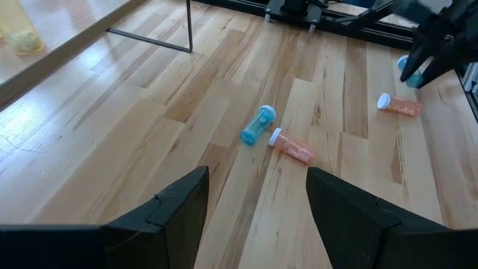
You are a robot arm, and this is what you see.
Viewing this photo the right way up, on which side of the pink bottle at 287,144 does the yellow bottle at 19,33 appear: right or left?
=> left
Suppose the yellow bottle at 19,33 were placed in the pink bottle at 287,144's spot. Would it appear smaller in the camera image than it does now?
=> yes
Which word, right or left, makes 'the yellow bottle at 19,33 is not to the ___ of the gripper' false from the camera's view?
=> left
